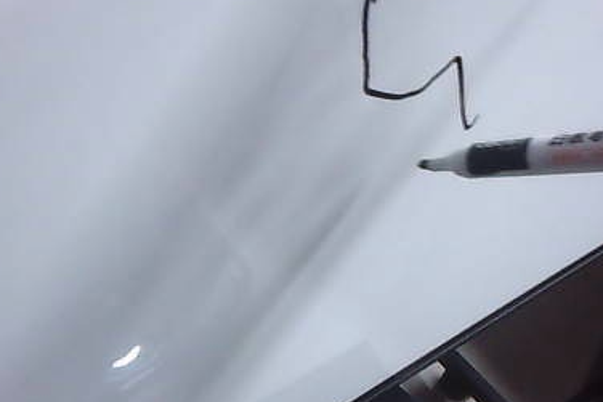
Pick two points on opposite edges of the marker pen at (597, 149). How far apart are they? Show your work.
Real size ≈ 1.4 cm
Endpoints: (595, 132), (600, 170)
Size in pixels = √((600 − 595)² + (170 − 132)²) = 38 px
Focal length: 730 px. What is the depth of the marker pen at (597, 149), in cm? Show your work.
Depth = focal length × real size ÷ size in pixels = 730 × 1.4 ÷ 38 = 26.9 cm
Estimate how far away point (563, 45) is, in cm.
37.3
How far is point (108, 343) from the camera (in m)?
0.31
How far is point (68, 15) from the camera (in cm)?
21.5
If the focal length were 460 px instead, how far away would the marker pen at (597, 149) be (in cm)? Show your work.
Depth = focal length × real size ÷ size in pixels = 460 × 1.4 ÷ 38 = 16.9 cm
